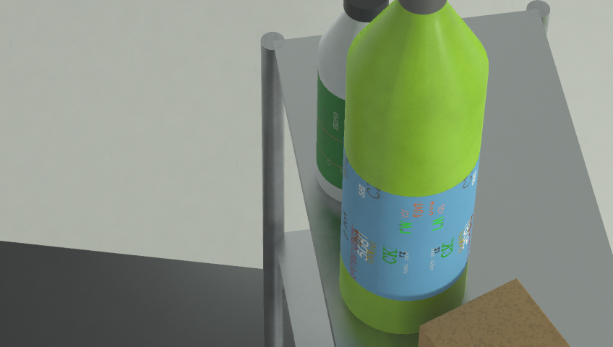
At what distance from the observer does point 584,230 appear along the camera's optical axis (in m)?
1.667

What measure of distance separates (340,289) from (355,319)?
2.7 cm

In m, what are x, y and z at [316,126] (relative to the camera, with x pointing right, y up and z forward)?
(0.007, 0.033, 1.654)

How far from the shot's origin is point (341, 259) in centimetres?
160.4

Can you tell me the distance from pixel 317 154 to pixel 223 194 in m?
1.549

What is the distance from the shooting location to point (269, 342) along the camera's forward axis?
6.825ft

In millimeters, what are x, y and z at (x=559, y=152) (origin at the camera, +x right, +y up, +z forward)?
(184, 15, 1709)

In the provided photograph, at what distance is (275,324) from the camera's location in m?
2.057

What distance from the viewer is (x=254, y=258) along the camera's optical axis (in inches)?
123.94

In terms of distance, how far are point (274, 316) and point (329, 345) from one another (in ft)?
0.512

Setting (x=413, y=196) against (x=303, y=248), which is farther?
(x=303, y=248)

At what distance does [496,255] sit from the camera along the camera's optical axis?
165.3cm

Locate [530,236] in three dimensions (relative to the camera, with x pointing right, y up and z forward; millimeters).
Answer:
(158, -45, 1663)

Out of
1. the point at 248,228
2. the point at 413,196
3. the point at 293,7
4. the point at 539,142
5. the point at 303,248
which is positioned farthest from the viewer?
the point at 293,7

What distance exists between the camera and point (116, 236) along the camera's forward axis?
3.168 metres

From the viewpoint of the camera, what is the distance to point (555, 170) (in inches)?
66.91

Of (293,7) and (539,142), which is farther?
(293,7)

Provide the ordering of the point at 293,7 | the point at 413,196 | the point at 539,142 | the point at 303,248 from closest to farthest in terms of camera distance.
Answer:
the point at 413,196, the point at 539,142, the point at 303,248, the point at 293,7

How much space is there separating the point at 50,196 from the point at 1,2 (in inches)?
14.42

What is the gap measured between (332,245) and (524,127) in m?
0.177

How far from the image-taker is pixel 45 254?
226.4cm

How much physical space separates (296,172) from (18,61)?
44.2 centimetres

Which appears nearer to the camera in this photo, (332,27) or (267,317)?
(332,27)
